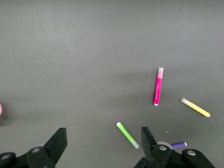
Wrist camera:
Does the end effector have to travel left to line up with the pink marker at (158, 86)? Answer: no
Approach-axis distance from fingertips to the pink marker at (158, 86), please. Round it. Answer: 12 in
